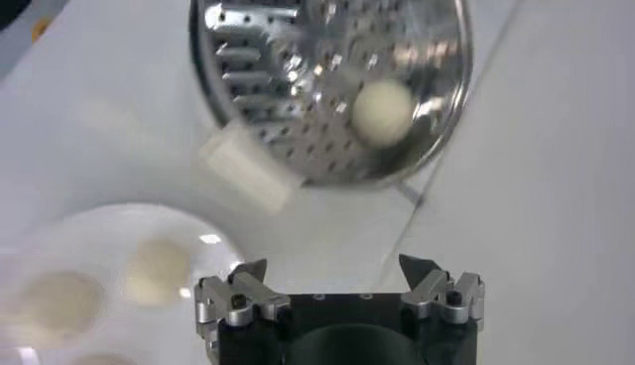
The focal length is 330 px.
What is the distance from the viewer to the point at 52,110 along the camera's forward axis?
1.249 ft

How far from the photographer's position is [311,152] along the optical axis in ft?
1.21

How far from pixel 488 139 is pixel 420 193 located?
0.510ft

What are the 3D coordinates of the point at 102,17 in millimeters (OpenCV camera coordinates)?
(-267, -210, 398)

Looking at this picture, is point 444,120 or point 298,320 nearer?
point 298,320

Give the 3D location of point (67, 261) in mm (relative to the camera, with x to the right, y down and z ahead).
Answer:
(-300, 87, 385)

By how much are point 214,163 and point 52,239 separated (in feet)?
0.83

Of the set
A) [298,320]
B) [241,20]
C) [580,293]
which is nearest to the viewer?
[298,320]

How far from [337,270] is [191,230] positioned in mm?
247

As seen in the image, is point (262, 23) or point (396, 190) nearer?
point (262, 23)

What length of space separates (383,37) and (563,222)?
0.33m

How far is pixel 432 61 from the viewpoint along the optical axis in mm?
403

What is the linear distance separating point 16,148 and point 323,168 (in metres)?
0.35

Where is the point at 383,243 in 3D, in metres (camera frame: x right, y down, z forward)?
(0.115, 0.099, 0.590)

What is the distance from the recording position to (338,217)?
21.63 inches

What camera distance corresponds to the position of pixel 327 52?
368 mm

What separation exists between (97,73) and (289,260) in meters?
0.36

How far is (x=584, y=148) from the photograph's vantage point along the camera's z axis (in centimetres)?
45.0

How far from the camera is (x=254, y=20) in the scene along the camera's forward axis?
1.083ft

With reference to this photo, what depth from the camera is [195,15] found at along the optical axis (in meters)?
0.29

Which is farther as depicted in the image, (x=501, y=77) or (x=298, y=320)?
(x=501, y=77)

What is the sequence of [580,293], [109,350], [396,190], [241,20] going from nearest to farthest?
[241,20]
[580,293]
[109,350]
[396,190]

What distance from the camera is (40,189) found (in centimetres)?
37.9
